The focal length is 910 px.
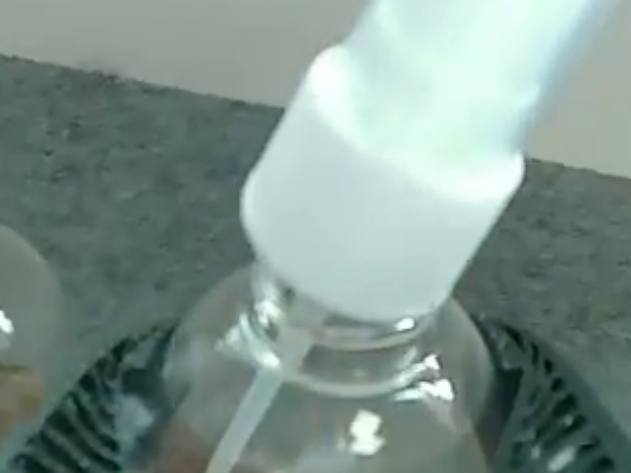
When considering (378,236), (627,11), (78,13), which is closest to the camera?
(378,236)

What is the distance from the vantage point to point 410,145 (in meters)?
0.077

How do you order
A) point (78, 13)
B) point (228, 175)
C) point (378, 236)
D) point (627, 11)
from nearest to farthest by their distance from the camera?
point (378, 236), point (627, 11), point (228, 175), point (78, 13)

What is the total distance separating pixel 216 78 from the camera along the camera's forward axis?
32.8 cm

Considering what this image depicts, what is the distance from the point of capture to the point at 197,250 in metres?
0.271

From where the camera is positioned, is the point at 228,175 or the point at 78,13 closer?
the point at 228,175

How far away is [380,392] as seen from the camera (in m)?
0.096

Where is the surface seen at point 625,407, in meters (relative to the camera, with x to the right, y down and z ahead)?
(0.079, 0.043, 0.233)

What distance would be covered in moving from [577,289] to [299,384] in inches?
7.32

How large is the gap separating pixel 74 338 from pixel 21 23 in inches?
5.73

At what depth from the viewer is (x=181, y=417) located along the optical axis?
101 mm

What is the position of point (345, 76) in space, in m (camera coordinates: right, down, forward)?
(0.003, -0.014, 0.080)

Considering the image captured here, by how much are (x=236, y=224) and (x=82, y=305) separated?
0.172 feet

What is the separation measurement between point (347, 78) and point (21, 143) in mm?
247

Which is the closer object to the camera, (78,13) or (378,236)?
(378,236)

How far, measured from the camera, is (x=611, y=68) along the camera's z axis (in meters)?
0.284

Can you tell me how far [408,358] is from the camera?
0.096 metres

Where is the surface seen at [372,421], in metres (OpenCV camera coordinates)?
(0.006, 0.019, 0.096)

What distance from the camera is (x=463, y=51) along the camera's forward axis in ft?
0.242

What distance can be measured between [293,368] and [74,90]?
258 millimetres

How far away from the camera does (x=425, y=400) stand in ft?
0.320

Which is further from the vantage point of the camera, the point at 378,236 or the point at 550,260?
the point at 550,260

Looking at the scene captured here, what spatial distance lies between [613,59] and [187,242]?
0.144 m
